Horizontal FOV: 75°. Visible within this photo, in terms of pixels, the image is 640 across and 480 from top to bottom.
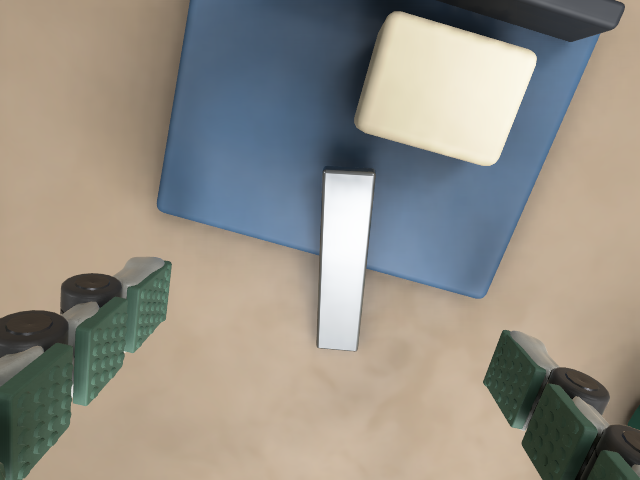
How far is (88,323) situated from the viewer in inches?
3.86

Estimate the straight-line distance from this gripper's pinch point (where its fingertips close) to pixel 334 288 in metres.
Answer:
0.034

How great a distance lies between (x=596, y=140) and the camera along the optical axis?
6.74 inches

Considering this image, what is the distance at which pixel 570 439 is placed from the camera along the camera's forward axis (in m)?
0.103

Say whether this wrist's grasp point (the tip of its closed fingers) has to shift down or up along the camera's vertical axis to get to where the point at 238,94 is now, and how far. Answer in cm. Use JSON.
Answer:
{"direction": "up", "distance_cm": 8.6}

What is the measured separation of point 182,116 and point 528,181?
141mm

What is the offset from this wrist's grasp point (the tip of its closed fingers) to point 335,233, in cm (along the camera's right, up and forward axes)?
(0.2, 3.2, 1.9)

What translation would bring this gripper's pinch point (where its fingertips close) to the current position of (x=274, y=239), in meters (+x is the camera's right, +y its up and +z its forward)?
(-0.024, 0.030, 0.031)

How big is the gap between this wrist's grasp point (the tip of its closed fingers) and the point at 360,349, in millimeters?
63

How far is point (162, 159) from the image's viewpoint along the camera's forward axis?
17.9 cm

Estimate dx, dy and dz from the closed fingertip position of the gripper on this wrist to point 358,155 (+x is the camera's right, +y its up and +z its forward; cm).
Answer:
(1.1, 6.3, 1.9)

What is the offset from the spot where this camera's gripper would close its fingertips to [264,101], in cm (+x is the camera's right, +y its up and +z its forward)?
(-2.6, 8.3, 1.4)

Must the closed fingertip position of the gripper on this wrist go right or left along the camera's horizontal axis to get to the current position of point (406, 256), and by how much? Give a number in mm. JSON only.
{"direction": "right", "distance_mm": 33}

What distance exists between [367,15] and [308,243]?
9.0 centimetres

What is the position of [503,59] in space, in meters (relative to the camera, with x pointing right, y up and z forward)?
(0.057, 0.056, 0.129)

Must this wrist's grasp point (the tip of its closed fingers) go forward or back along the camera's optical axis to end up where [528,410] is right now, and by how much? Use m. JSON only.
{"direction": "back", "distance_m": 0.020}

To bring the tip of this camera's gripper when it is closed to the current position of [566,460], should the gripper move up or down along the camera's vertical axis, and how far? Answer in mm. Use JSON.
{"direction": "down", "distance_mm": 26}

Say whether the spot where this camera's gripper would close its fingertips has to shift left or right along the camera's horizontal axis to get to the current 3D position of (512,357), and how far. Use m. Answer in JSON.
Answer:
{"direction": "right", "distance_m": 0.059}

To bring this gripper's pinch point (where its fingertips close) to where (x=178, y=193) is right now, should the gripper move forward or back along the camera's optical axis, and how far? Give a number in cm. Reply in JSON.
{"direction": "forward", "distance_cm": 2.6}

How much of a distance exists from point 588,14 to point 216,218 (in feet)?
0.483
